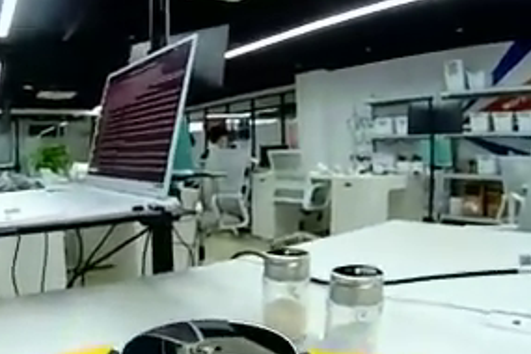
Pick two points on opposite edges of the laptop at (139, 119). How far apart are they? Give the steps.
Real size ≈ 22.4 cm
Edges: (128, 180), (152, 53)
Size in the image = √((152 − 128)² + (180 − 53)²) = 129 px
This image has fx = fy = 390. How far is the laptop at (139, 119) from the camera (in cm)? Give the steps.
Distance from the camera = focal length × real size / size in the image = 390 × 22.4 / 129 = 67.7 cm
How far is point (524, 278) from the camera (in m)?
0.446
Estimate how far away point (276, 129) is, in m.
5.365
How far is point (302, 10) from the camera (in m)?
4.114
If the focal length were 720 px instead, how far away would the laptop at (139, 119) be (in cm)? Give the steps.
Distance from the camera = focal length × real size / size in the image = 720 × 22.4 / 129 = 125.0 cm
